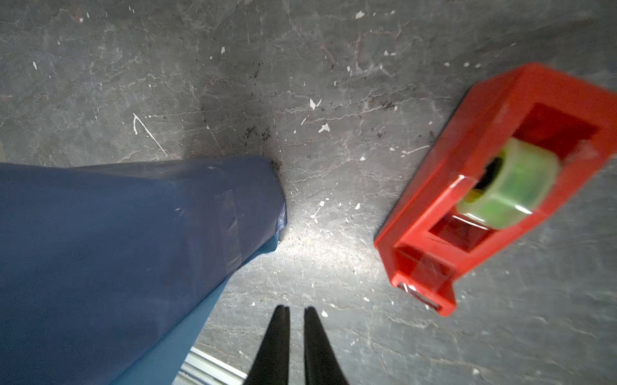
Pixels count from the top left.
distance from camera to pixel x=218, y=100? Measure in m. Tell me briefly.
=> That's 0.243 m.
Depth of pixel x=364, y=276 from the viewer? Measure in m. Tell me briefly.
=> 0.238 m.
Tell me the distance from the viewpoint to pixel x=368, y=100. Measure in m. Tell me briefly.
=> 0.198 m, roughly.
